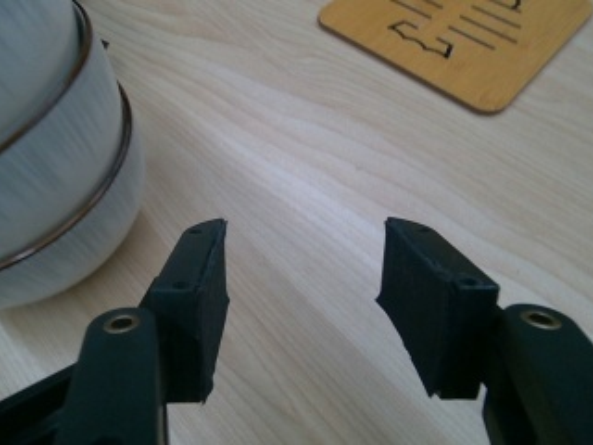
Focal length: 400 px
Now find how far the spot at pixel (45, 236) is from the spot at pixel (312, 332). Measure in millimeters.
115 mm
Camera distance of the spot at pixel (4, 279)? Measure in millimeters.
136 mm
At what distance from the camera does the spot at pixel (208, 175) appear? Measure in millimeters.
224 mm
Camera distance of the spot at pixel (312, 332)? Measure in millimeters.
183 mm
